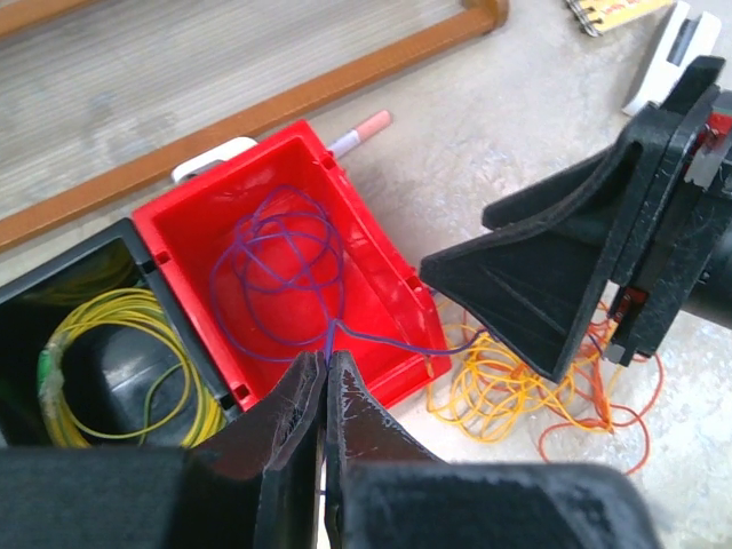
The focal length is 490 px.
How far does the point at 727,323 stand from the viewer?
0.17m

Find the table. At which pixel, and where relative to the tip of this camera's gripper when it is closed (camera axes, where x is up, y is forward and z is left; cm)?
[502, 149], offset (12.6, 24.6, -12.0)

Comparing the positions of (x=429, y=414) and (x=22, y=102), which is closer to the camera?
(x=429, y=414)

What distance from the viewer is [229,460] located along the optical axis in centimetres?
6.8

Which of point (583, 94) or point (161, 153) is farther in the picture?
point (583, 94)

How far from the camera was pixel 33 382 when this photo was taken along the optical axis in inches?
11.50

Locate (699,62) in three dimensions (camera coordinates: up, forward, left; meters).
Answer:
(0.082, 0.193, -0.129)

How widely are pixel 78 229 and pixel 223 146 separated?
0.409ft

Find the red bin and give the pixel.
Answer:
[388,297]

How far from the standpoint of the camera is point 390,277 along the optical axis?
0.30 meters

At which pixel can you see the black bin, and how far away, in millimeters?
(33,292), 276 millimeters

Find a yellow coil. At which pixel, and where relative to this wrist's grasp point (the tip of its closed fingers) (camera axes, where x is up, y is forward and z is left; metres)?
(125, 303), offset (0.007, 0.179, 0.151)

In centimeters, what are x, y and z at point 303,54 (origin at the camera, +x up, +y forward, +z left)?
(18.0, 40.2, 5.1)

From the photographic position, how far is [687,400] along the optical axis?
35.5cm

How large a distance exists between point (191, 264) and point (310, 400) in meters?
0.25

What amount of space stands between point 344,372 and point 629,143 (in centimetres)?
10.1

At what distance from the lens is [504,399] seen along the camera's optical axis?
1.134ft

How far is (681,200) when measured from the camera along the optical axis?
6.06 inches

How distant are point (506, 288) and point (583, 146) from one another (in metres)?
0.25

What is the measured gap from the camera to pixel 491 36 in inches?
16.42
